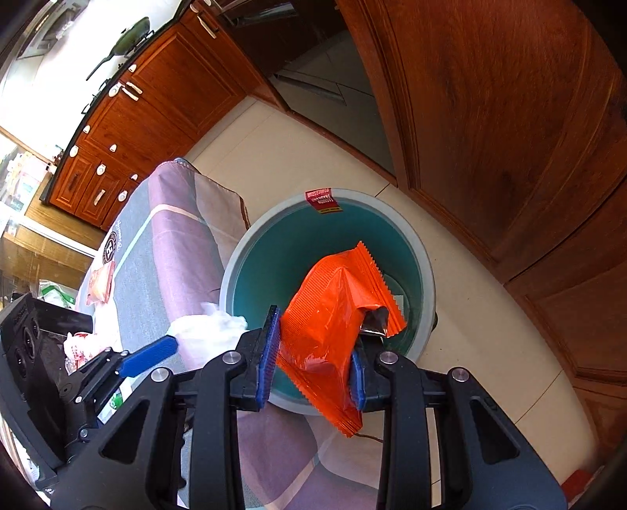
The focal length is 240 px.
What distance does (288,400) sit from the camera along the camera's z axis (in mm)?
202

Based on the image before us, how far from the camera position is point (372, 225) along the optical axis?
26.3cm

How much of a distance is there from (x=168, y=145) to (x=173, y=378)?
1446 millimetres

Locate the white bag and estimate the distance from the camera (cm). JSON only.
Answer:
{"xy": [208, 329], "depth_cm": 22.9}

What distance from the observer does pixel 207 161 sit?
47.50 inches

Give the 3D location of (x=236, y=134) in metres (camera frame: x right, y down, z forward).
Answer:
(-0.406, -0.650, 1.168)

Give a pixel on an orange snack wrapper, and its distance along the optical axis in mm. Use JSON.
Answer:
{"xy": [332, 314], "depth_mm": 98}

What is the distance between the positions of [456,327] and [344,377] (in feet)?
1.82

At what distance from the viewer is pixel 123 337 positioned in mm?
271

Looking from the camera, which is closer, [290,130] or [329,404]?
[329,404]

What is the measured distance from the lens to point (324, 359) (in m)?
0.10

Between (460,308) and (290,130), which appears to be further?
(290,130)

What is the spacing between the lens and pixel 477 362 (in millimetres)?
445

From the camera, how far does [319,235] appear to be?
324 millimetres

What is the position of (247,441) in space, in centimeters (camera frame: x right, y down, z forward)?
(-5.7, 17.1, 16.4)

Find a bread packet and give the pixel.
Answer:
(100,282)

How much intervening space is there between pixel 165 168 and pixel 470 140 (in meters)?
0.54

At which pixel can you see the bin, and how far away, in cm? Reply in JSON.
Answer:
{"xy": [424, 266], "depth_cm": 18.9}

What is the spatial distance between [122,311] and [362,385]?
1.287 feet

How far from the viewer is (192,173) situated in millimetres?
479
